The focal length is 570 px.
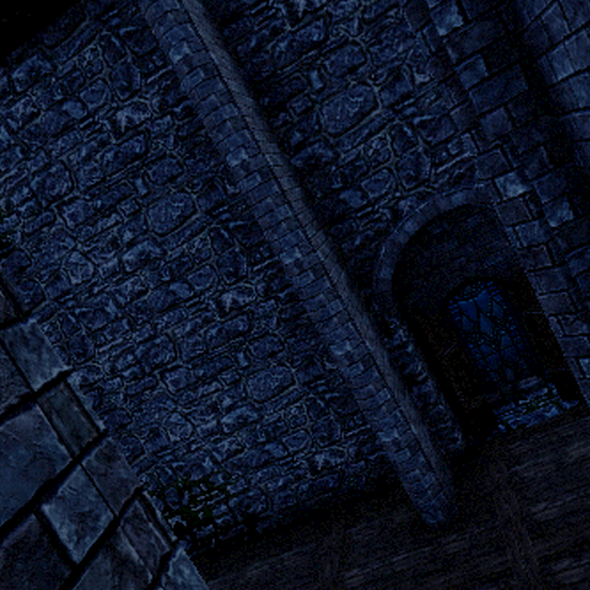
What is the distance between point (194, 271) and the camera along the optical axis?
10.2 meters

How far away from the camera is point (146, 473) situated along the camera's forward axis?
11374 mm

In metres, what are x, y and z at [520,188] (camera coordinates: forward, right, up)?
(3.89, 1.56, 0.73)

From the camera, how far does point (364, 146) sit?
29.9ft

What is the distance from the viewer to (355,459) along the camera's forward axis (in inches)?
411

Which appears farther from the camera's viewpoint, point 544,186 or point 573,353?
point 573,353

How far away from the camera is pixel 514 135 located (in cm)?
380

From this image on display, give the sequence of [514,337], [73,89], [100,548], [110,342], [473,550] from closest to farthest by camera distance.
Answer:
[100,548]
[473,550]
[73,89]
[110,342]
[514,337]

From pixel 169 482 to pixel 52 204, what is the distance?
576 centimetres

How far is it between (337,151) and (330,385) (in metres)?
4.06

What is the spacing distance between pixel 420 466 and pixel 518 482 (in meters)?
1.61

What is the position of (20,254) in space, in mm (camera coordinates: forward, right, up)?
(10753, -5083, 735)

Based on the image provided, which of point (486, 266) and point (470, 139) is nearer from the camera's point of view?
point (470, 139)

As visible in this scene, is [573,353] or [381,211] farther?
[381,211]

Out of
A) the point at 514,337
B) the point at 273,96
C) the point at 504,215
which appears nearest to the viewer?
the point at 504,215

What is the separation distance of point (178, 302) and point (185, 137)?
2.87 metres

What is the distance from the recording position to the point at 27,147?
402 inches

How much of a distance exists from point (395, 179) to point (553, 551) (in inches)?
227

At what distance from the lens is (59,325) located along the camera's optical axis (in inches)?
431

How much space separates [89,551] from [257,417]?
946cm

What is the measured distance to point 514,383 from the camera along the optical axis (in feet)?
37.5

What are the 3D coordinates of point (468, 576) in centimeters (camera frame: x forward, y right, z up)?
(723, 228, -370)

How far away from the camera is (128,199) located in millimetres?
10083
